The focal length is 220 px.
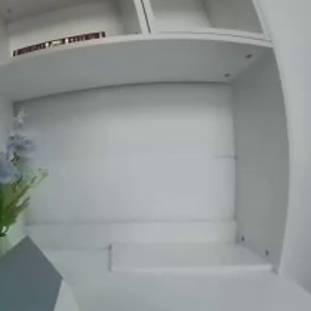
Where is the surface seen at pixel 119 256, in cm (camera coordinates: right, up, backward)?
(-8.0, -26.2, -56.5)

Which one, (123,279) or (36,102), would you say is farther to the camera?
(36,102)

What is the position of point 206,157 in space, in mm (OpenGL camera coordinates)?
(160, -4, -792)

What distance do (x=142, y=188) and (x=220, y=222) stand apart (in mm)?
272

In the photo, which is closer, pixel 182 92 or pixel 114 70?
pixel 114 70

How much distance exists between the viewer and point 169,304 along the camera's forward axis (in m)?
0.37

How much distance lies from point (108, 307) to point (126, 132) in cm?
52.9

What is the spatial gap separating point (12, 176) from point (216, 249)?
60.2 centimetres

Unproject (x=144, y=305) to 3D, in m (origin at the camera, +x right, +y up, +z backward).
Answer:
(0.002, -0.252, -0.351)

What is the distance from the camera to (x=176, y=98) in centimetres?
78.9

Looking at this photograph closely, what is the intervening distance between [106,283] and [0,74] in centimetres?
56.4

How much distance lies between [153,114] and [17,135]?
51.5 cm

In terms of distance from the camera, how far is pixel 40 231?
25.19 inches

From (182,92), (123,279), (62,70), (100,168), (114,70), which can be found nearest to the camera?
(123,279)

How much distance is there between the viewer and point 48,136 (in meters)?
0.69

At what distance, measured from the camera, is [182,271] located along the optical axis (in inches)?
20.42

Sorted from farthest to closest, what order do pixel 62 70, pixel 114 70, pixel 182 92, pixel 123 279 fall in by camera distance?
pixel 182 92
pixel 114 70
pixel 62 70
pixel 123 279

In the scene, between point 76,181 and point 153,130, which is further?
point 153,130

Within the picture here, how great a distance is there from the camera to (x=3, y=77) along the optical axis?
1.666ft

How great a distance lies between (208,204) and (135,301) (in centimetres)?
46.7

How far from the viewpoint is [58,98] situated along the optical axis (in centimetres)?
71.5

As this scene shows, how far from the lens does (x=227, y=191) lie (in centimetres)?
79.6

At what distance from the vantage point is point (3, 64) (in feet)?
1.50
